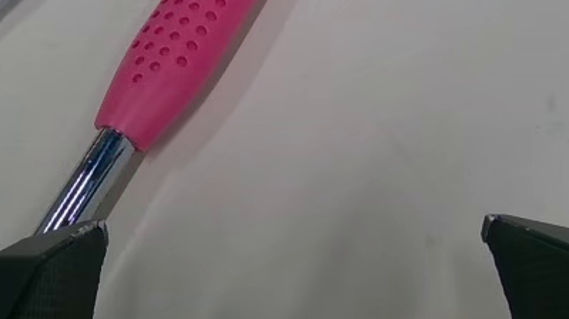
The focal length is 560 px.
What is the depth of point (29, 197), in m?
0.142
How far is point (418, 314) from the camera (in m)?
0.121
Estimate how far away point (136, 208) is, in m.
0.137
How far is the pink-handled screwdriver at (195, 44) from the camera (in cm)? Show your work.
Real span ≈ 2.1 cm
Endpoints: (151, 15), (220, 61)
Apparent span = √((220 - 151)² + (61 - 15)²) = 83 px
Depth = focal length · real span / apparent span = 560 · 2.1 / 83 = 14.2 cm
